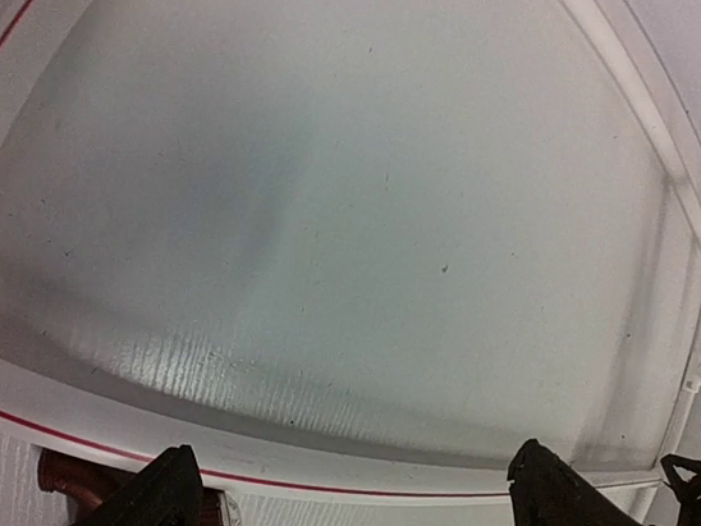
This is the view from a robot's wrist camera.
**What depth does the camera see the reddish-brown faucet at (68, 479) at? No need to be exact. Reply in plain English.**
From the lens, the reddish-brown faucet at (68, 479) is about 13 centimeters away.

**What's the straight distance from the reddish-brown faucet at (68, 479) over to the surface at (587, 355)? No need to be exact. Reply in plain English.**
The surface at (587, 355) lies at a distance from the reddish-brown faucet at (68, 479) of about 39 centimeters.

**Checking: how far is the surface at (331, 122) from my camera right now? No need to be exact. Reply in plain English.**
Along the camera's viewing axis, the surface at (331, 122) is 20 centimeters out.

